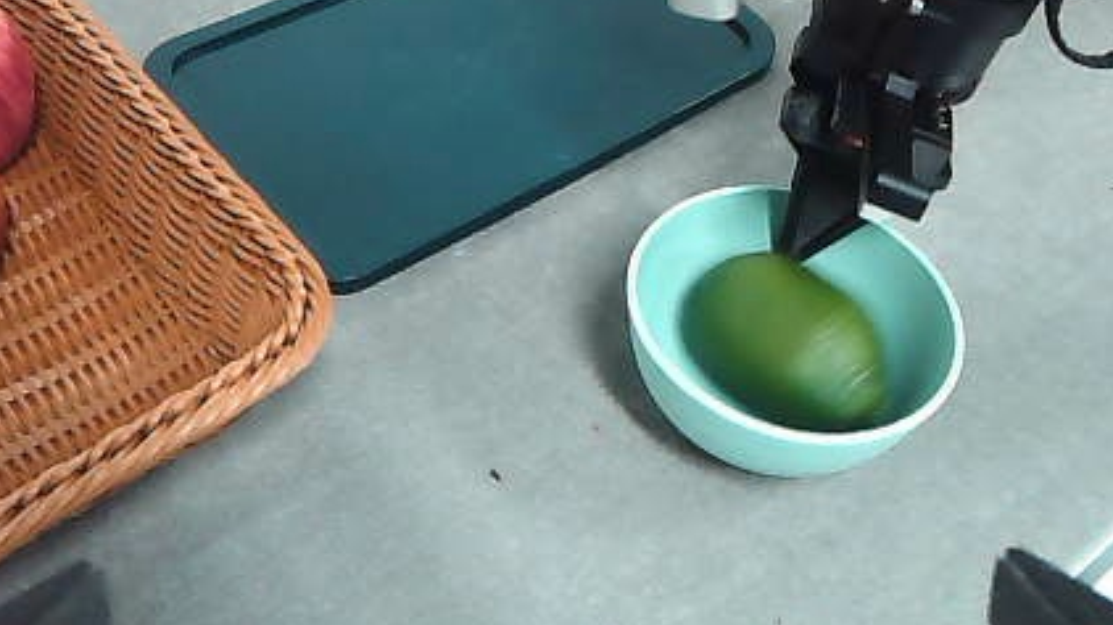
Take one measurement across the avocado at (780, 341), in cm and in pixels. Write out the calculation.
Real size ≈ 7.9 cm
Edge pixels: (692, 293), (884, 398)
Size in the image = √((884 - 692)² + (398 - 293)²) = 219 px
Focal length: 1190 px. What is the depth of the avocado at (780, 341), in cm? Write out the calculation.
Depth = focal length · real size / size in the image = 1190 · 7.9 / 219 = 42.9 cm
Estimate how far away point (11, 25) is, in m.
0.47
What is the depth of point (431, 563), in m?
0.42
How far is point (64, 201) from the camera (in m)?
0.48
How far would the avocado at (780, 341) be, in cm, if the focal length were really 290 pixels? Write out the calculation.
Depth = focal length · real size / size in the image = 290 · 7.9 / 219 = 10.5 cm
